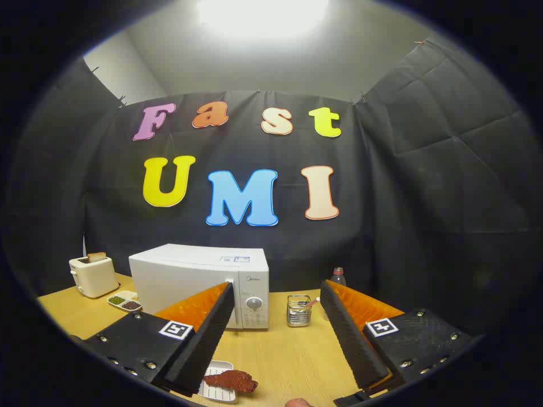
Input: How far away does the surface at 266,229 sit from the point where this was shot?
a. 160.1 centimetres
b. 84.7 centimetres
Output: b
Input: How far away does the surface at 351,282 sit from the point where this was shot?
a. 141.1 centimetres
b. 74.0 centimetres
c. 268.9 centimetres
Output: b
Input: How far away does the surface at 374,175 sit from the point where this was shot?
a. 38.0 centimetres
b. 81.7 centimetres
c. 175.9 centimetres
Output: b
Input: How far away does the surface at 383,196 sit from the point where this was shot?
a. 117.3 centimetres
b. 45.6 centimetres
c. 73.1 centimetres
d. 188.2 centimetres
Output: c
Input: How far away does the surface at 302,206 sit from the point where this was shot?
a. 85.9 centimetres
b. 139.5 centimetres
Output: a
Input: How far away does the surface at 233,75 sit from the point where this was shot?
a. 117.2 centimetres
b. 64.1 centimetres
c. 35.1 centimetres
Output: a
